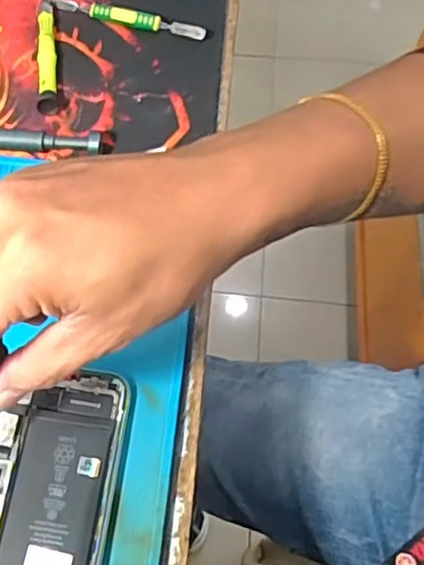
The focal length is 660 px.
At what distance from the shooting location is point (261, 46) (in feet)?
4.861

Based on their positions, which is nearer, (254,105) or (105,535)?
(105,535)

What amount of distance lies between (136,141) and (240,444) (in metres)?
0.237

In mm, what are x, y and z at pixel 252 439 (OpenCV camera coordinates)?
(29, 119, 498)

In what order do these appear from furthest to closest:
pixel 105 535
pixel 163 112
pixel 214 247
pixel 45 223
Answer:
1. pixel 163 112
2. pixel 105 535
3. pixel 214 247
4. pixel 45 223

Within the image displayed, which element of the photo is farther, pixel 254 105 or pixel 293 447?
pixel 254 105

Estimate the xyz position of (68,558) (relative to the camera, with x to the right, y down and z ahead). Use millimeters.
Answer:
(-66, 127, 291)

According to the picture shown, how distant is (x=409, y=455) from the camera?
0.489m

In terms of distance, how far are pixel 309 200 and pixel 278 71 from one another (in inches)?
50.90

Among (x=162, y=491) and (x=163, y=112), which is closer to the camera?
(x=162, y=491)

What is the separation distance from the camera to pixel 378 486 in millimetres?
487

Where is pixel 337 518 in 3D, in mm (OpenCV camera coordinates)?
(91, 175, 497)

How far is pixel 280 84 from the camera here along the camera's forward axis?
1.481 metres

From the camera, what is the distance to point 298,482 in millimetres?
503

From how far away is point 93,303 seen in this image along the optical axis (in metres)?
0.226

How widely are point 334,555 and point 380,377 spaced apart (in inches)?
5.56

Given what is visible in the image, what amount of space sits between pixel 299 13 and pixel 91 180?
5.649 feet

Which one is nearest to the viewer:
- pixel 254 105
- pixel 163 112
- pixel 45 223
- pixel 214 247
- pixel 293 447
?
pixel 45 223

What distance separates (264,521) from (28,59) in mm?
390

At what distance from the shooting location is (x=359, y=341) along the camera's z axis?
120.5cm

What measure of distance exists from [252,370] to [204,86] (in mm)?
227

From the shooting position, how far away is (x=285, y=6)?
1.776 meters

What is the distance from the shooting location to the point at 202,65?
1.509 feet
